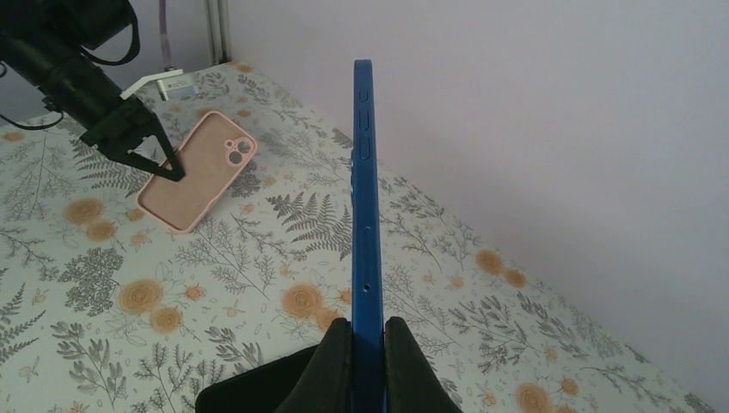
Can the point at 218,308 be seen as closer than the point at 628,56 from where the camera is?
No

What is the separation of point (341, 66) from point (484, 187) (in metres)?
0.28

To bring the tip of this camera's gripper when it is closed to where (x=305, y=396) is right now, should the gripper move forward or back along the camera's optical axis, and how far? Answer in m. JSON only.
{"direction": "back", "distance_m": 0.037}

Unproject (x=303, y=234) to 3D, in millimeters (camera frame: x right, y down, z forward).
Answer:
(-82, 32, 488)

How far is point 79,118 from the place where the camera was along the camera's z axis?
1.242ft

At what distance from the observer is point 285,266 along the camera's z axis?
1.486ft

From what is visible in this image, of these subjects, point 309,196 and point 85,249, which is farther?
point 309,196

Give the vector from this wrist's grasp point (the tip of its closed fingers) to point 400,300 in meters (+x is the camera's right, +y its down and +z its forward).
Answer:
(0.040, 0.077, 0.358)

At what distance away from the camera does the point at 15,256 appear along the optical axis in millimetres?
395

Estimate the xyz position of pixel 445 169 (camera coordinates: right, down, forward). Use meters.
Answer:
(0.116, -0.058, 0.537)

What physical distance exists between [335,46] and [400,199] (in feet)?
0.83

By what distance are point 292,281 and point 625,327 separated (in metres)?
0.42

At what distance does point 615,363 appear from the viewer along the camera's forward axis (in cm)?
45.5

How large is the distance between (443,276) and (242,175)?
31.6cm

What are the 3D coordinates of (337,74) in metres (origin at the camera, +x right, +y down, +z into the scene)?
(-0.046, -0.215, 0.587)

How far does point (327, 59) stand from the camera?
587mm

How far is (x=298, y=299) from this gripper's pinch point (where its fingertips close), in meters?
0.35

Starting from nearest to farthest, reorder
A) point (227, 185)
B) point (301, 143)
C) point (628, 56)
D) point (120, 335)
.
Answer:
1. point (628, 56)
2. point (120, 335)
3. point (227, 185)
4. point (301, 143)

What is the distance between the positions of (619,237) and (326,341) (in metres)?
0.45

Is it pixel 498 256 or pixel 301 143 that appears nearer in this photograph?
pixel 498 256

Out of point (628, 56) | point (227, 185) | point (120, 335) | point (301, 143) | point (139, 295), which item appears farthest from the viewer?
point (301, 143)

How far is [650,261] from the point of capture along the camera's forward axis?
41.0 cm

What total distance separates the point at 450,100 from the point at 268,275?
0.32 metres

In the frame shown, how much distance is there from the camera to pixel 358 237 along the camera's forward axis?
100 millimetres

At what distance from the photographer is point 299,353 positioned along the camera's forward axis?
0.38 m

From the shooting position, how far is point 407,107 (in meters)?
0.53

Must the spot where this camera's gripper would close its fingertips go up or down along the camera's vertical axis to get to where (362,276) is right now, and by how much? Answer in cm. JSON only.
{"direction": "up", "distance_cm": 1.7}
